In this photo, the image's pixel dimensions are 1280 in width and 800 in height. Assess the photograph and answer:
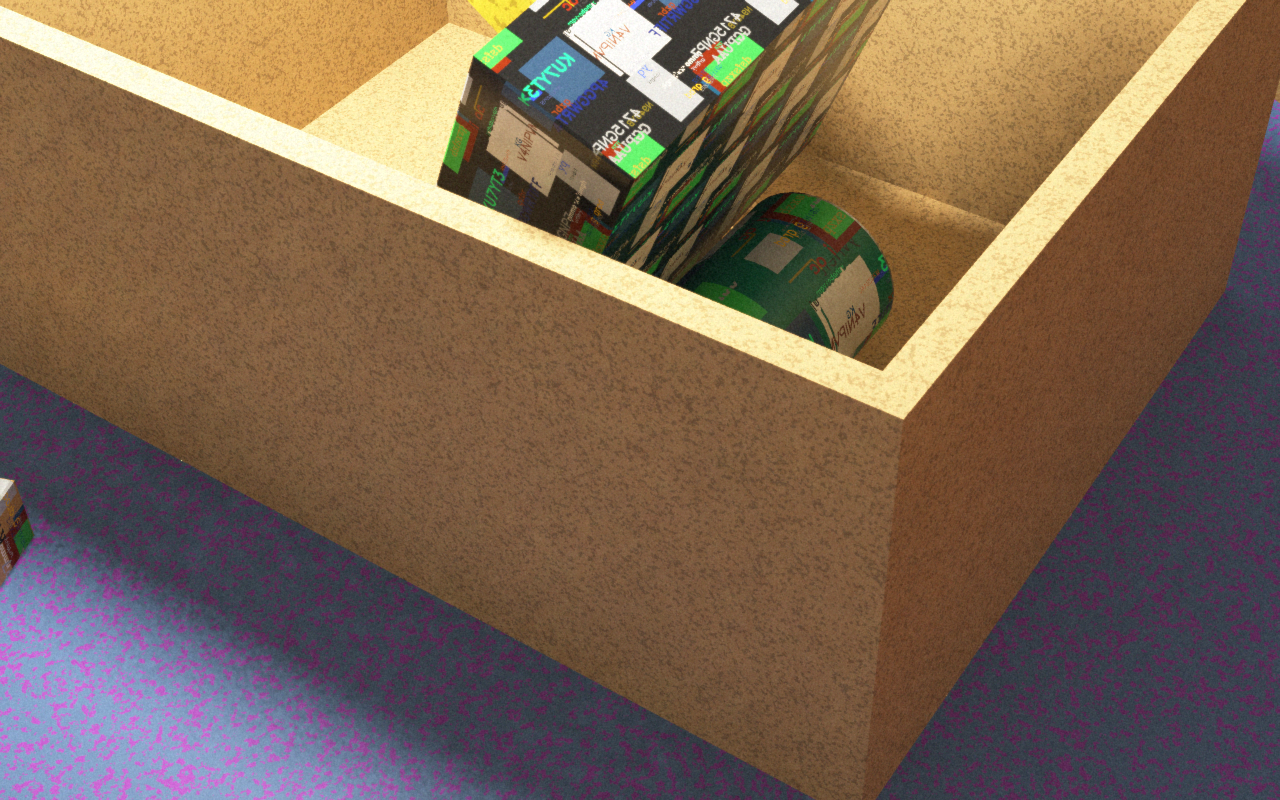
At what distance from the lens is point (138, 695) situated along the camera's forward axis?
1.959 ft

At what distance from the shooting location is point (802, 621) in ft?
1.680

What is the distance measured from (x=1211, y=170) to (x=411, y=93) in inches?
14.83

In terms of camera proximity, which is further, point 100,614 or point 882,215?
point 882,215

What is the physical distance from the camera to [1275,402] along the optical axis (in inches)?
27.05

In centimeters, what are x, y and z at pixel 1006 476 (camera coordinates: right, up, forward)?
(11.0, -2.3, 54.7)

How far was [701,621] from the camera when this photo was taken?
21.30 inches

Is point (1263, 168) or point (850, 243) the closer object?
point (850, 243)

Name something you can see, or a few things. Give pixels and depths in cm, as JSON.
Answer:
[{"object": "box", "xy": [648, 116], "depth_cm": 49.4}]

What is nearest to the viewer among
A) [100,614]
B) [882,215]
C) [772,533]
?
[772,533]

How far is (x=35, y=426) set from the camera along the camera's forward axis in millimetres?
691

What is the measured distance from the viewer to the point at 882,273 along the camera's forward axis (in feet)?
2.194

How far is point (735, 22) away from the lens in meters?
0.520

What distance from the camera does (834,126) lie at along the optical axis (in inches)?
30.93

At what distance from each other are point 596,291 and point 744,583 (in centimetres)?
9.8

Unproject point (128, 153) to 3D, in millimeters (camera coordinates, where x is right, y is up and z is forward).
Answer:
(-160, 77, 571)

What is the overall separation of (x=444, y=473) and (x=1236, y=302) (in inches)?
13.48

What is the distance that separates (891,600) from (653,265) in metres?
0.162
